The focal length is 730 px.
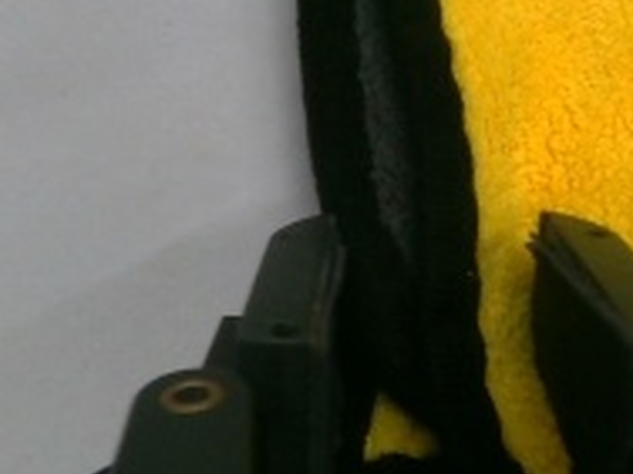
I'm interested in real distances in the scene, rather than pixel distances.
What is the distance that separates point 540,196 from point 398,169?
0.019 meters

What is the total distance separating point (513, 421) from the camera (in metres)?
0.089

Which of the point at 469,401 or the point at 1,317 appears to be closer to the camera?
the point at 469,401

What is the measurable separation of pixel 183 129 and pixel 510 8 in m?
0.057

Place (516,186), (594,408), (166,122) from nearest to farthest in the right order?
(594,408) → (516,186) → (166,122)

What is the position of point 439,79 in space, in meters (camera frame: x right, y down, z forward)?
(0.017, -0.022, 0.101)

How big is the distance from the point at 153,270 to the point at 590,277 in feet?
0.216

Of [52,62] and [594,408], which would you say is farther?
[52,62]

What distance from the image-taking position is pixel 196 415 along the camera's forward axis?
0.064 meters

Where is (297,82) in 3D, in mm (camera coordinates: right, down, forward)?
(-3, -27, 130)

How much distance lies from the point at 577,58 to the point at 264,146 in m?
0.052

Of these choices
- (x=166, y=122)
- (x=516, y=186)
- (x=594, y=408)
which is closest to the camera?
(x=594, y=408)

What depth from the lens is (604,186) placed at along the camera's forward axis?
0.098 metres

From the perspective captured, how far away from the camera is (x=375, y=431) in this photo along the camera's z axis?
89 mm

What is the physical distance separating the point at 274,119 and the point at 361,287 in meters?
0.045

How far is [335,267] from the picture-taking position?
0.279ft

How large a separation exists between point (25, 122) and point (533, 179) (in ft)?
0.268

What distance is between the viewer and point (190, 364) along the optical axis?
10.9 cm

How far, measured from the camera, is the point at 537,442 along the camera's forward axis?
88mm

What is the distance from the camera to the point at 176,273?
0.115m

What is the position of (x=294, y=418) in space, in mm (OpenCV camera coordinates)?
(-2, 17, 71)

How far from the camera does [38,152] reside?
0.121 metres
